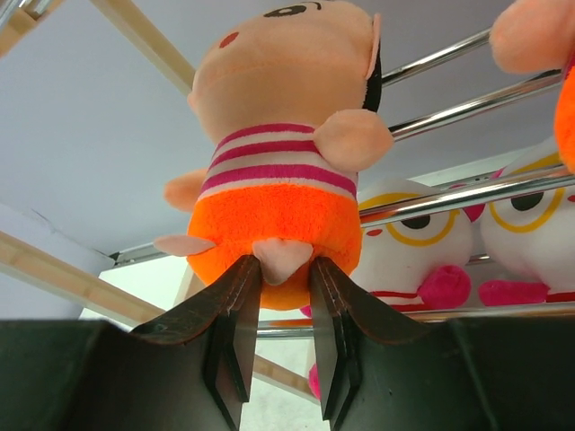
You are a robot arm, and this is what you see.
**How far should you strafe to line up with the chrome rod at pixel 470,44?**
It's 11.4 centimeters to the right.

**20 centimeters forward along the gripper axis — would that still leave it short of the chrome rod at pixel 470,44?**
nope

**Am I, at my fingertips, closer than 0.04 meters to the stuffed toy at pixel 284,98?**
nope

